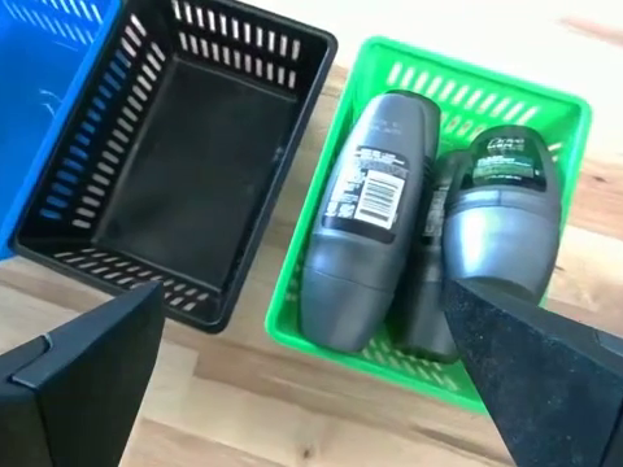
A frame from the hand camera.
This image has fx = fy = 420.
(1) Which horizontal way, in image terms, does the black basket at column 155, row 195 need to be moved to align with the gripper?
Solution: right
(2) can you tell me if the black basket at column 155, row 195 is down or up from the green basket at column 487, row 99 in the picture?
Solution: down
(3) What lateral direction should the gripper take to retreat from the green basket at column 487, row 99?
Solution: left
